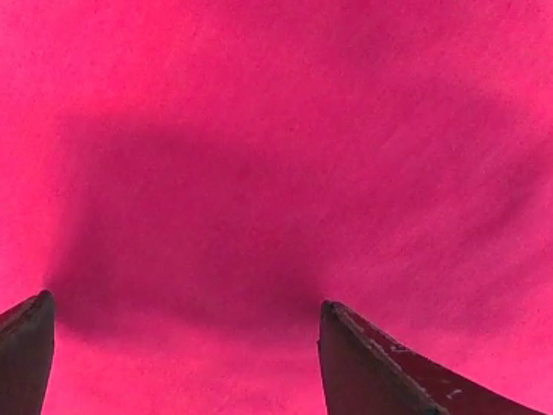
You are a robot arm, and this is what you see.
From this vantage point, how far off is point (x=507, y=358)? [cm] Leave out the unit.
17.1
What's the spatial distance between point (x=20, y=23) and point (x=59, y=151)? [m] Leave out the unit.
0.029
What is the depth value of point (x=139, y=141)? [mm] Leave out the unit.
132
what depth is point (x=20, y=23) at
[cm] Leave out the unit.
11.8
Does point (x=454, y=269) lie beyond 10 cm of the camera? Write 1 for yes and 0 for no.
1
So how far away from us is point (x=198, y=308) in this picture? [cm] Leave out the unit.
15.4
